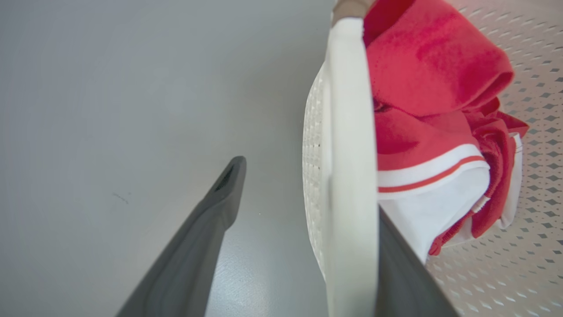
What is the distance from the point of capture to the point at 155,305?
0.166ft

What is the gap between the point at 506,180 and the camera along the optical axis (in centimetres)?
14.5

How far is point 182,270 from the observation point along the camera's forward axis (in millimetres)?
58

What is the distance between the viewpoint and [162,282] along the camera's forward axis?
0.05 metres

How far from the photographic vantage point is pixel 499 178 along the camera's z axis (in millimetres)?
142

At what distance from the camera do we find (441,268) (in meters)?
0.19

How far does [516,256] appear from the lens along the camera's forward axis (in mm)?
178
